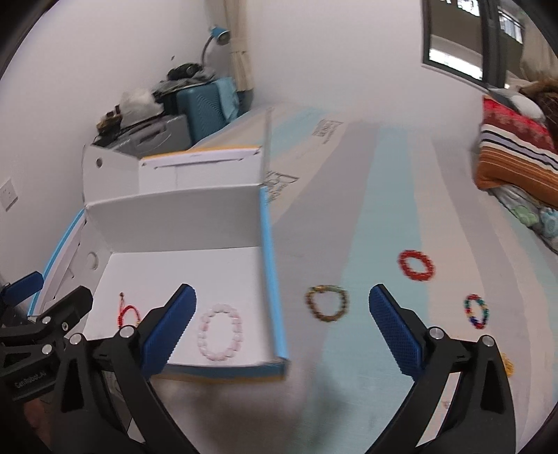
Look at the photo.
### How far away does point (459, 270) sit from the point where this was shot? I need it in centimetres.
31.1 cm

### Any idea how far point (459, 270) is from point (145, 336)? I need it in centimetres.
46.9 cm

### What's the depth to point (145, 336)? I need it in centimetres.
6.1 cm

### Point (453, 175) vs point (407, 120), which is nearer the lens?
point (453, 175)

